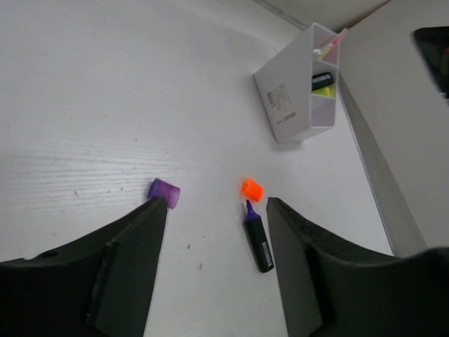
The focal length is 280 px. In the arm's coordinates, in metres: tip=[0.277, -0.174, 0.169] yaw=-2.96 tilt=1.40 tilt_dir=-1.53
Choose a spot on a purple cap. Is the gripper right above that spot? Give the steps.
Purple cap: pixel (161, 189)
Going straight down, the gripper lands at: (115, 248)
Gap right in the image ≈ 0.034 m
Gap up in the image ≈ 0.065 m
Image right, in the arm's axes = (cos(yaw), sin(yaw)) = (cos(-2.96), sin(-2.96)) = (-0.984, -0.181)
Image up, in the arm's axes = (-sin(yaw), cos(yaw)) = (0.181, -0.984)
Move = gap right × image right + gap up × image up = 0.034 × (-0.984, -0.181) + 0.065 × (0.181, -0.984) = (-0.022, -0.070) m
New position = tip + move = (0.277, -0.174) + (-0.022, -0.070) = (0.255, -0.244) m
Length of the move = √((-0.022)² + (-0.070)²) = 0.073 m
Lined up (within 0.02 m)? 0.073 ≥ 0.02, so no
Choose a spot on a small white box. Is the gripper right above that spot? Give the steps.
Small white box: pixel (299, 115)
Going straight down, the gripper lands at: (115, 248)
Gap right in the image ≈ 0.234 m
Gap up in the image ≈ 0.229 m
Image right, in the arm's axes = (cos(yaw), sin(yaw)) = (cos(-2.96), sin(-2.96)) = (-0.984, -0.181)
Image up, in the arm's axes = (-sin(yaw), cos(yaw)) = (0.181, -0.984)
Move = gap right × image right + gap up × image up = 0.234 × (-0.984, -0.181) + 0.229 × (0.181, -0.984) = (-0.189, -0.268) m
New position = tip + move = (0.277, -0.174) + (-0.189, -0.268) = (0.088, -0.442) m
Length of the move = √((-0.189)² + (-0.268)²) = 0.328 m
Lined up (within 0.02 m)? 0.328 ≥ 0.02, so no
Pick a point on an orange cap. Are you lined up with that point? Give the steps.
Orange cap: pixel (251, 191)
Going straight down, the gripper lands at: (115, 248)
Gap right in the image ≈ 0.172 m
Gap up in the image ≈ 0.099 m
Image right, in the arm's axes = (cos(yaw), sin(yaw)) = (cos(-2.96), sin(-2.96)) = (-0.984, -0.181)
Image up, in the arm's axes = (-sin(yaw), cos(yaw)) = (0.181, -0.984)
Move = gap right × image right + gap up × image up = 0.172 × (-0.984, -0.181) + 0.099 × (0.181, -0.984) = (-0.151, -0.129) m
New position = tip + move = (0.277, -0.174) + (-0.151, -0.129) = (0.126, -0.303) m
Length of the move = √((-0.151)² + (-0.129)²) = 0.199 m
Lined up (within 0.02 m)? 0.199 ≥ 0.02, so no
